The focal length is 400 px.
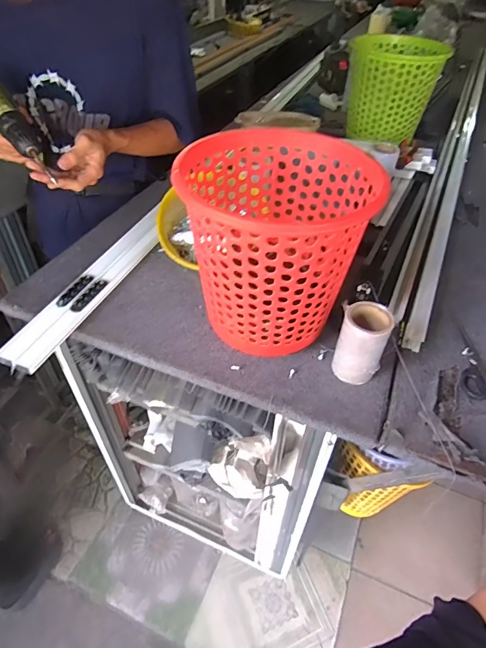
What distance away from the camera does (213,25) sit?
2349 millimetres

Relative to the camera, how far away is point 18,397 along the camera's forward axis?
5.200ft

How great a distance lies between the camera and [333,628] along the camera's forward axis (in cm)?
119.8

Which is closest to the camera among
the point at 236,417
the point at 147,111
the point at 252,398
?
the point at 252,398

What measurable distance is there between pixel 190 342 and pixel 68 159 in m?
0.355

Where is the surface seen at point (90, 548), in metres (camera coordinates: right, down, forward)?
(-0.504, 0.739, 1.352)

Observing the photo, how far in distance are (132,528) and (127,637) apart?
294 millimetres

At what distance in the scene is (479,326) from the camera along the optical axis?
26.05 inches

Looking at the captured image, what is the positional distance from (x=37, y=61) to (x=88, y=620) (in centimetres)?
143.9

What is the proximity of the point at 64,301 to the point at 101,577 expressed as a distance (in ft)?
3.508

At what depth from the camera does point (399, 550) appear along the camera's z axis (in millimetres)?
1317

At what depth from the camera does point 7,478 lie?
1.460 metres

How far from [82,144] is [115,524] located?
1242mm

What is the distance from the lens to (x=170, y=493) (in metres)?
1.252

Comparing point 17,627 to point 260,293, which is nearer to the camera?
point 260,293

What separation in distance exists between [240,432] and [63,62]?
0.756 m

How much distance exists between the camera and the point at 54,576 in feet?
4.223

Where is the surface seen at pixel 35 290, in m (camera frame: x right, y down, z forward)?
(-0.348, -0.056, 0.682)

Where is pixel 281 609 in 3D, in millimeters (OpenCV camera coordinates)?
(115, 850, 1214)

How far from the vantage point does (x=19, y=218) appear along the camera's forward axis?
1.216 metres

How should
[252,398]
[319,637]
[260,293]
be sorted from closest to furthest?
1. [260,293]
2. [252,398]
3. [319,637]

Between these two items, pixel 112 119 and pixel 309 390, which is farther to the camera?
pixel 112 119
